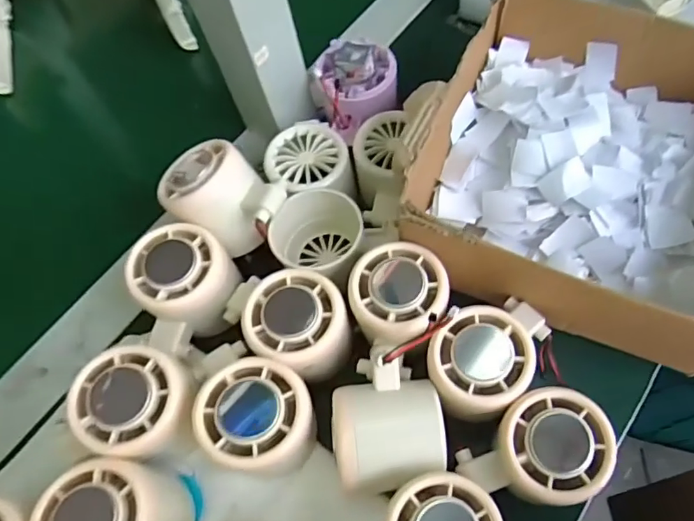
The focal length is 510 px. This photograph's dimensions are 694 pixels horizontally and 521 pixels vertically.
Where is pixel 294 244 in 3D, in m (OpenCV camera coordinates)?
(-0.033, -0.009, 0.353)

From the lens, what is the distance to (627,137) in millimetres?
323

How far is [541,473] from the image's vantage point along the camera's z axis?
8.90 inches

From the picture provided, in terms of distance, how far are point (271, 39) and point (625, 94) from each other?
248mm

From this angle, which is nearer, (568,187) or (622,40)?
(568,187)

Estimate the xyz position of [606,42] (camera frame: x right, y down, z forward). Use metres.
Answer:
(0.181, -0.149, 0.348)

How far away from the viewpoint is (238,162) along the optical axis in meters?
0.324

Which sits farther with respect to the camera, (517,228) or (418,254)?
(517,228)

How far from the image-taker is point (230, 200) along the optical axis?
0.321 meters

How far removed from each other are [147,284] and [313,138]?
139mm

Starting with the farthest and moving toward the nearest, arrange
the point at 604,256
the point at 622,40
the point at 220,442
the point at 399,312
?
the point at 622,40
the point at 604,256
the point at 399,312
the point at 220,442

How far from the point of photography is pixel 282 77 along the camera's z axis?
0.359 m

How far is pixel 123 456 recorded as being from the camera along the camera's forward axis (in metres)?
0.254

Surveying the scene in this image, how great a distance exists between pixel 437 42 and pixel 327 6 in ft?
0.860

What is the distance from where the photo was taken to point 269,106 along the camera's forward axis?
363mm

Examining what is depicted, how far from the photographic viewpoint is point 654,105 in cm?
34.4

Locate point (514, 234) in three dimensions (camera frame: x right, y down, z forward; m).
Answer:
(0.110, -0.016, 0.321)

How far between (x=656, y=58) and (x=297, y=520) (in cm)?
37.5

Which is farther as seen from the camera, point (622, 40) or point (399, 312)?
point (622, 40)

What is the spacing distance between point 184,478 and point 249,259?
0.144 m

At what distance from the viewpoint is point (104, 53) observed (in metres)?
0.730

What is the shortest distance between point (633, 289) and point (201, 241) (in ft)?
0.868

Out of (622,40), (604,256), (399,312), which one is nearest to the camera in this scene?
(399,312)
